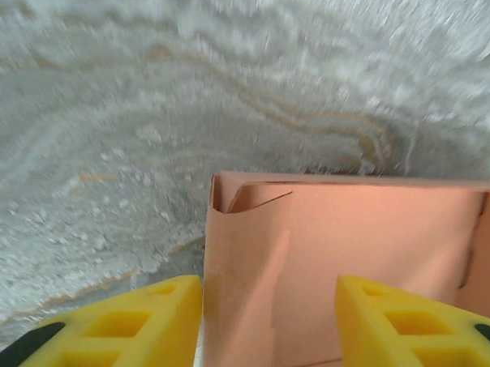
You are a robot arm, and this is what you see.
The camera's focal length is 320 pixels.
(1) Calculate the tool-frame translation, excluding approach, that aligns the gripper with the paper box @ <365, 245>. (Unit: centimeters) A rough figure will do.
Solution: right by 5 cm; down by 3 cm
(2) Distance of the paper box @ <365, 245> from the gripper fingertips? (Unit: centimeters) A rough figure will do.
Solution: roughly 8 cm
